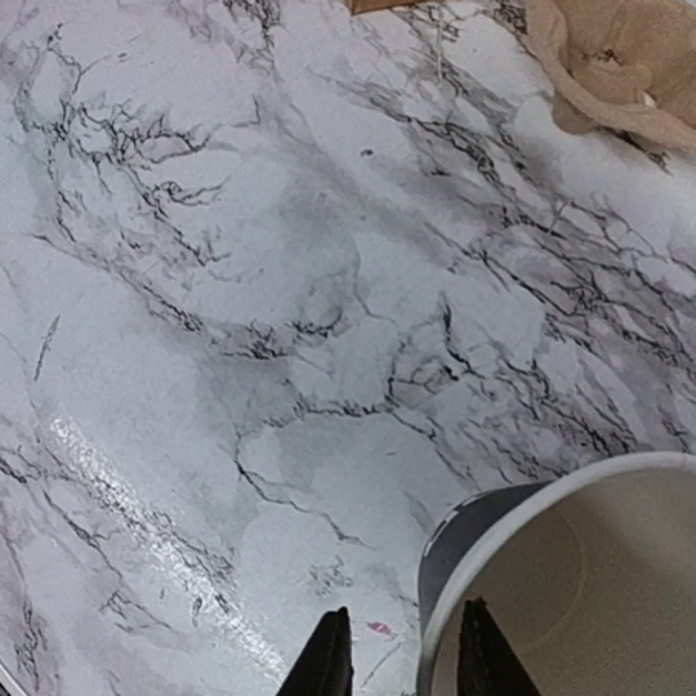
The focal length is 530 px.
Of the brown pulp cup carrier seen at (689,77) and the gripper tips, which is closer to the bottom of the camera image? The gripper tips.
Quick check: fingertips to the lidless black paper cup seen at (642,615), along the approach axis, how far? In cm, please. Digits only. 2.1
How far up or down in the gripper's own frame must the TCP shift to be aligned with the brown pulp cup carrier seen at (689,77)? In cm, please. up by 12.2
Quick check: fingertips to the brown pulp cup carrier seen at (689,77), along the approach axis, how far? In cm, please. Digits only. 17.7
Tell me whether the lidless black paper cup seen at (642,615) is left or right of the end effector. right
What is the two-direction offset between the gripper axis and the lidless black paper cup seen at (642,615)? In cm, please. right by 6.7 / down by 3.1
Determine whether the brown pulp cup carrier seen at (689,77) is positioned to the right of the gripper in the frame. Yes.
